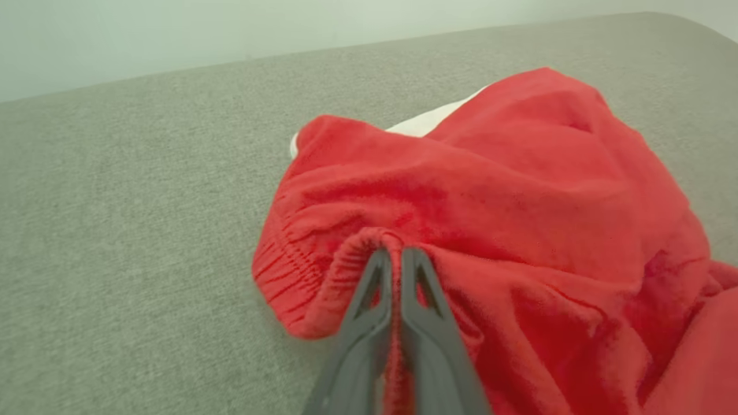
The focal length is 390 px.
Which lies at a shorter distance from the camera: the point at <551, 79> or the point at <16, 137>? The point at <551, 79>
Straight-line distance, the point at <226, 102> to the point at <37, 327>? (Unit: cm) About 17.2 centimetres
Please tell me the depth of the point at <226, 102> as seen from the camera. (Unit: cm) About 27.0 centimetres
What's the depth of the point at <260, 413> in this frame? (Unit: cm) About 13.2 centimetres
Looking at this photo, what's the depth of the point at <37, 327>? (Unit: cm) About 14.9 centimetres
